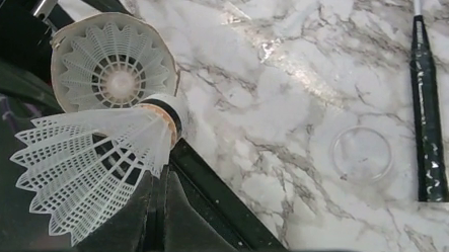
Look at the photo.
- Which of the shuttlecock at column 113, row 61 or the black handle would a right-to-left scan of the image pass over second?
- The shuttlecock.
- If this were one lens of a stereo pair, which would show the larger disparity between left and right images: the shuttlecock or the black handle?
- The shuttlecock.
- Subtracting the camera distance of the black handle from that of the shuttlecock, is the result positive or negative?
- Negative.
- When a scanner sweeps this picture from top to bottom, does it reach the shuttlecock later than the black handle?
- No.
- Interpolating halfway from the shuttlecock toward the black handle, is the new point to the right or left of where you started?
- Right.
